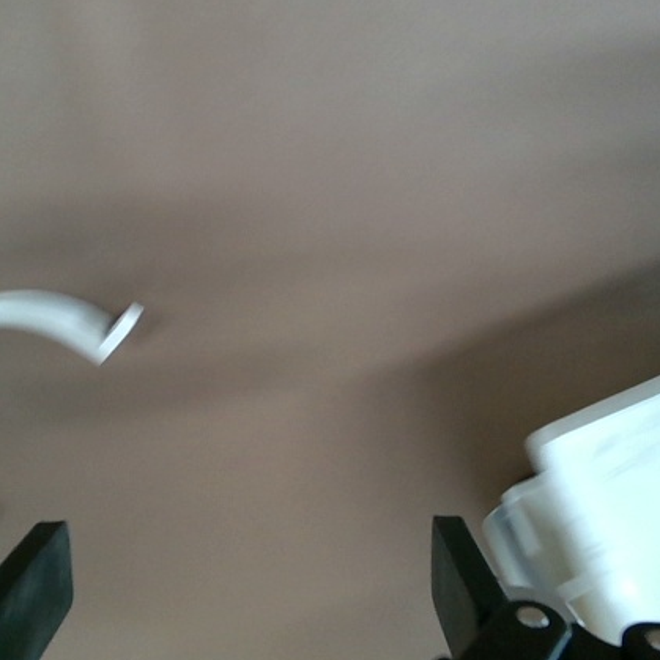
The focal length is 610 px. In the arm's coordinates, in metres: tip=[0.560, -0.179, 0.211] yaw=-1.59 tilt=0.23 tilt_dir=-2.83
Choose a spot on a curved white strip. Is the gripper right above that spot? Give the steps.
Curved white strip: at (59, 317)
Going straight down, the gripper lands at: (248, 296)
Error right in the image: about -0.111 m
Error up in the image: about -0.004 m
Image right, in the arm's axes = (cos(yaw), sin(yaw)) = (cos(-1.59), sin(-1.59)) = (-0.019, -1.000)
Image up, in the arm's axes = (-sin(yaw), cos(yaw)) = (1.000, -0.019)
Move = error right * image right + error up * image up = -0.111 * (-0.019, -1.000) + (-0.004) * (1.000, -0.019) = (-0.002, 0.111) m
New position = tip + move = (0.560, -0.179) + (-0.002, 0.111) = (0.558, -0.068) m
Length of the move = sqrt((-0.002)^2 + 0.111^2) = 0.111 m
Lined up (within 0.02 m)? 0.111 >= 0.02, so no
